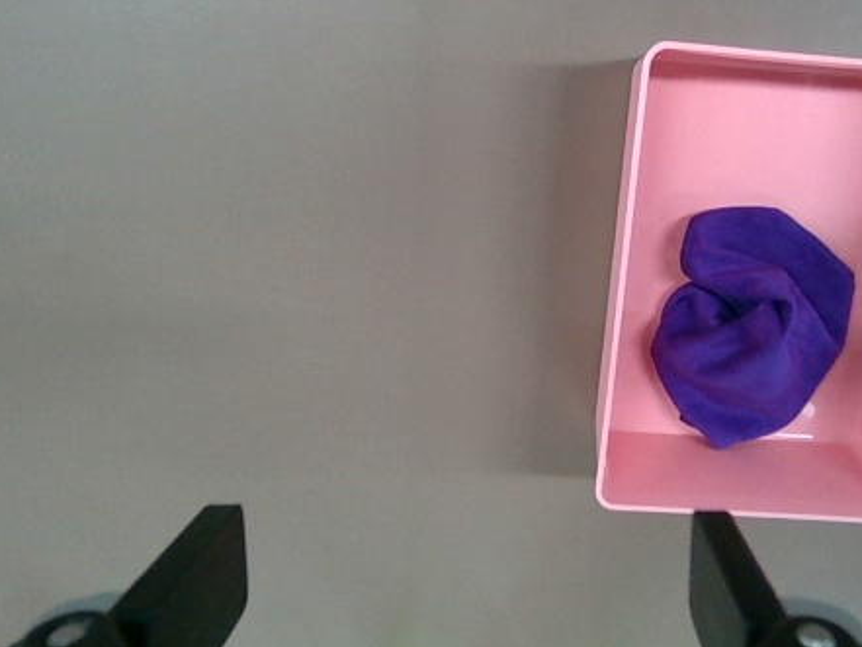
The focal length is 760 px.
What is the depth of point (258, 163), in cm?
56.7
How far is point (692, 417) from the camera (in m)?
0.601
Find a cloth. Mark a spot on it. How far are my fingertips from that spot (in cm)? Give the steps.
Where the fingertips would meet: pixel (476, 526), depth ≈ 16.4 cm
Cloth: pixel (753, 323), depth ≈ 55.4 cm
Ahead = object depth - fingertip depth = 55.4 - 16.4 = 39.0 cm
Right of the fingertips ≈ 17.7 cm
Down from the fingertips ≈ -0.7 cm
Straight-line distance = √(ahead² + right² + down²) = √(39.0² + 17.7² + (-0.7)²) = 42.8 cm
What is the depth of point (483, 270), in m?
0.592
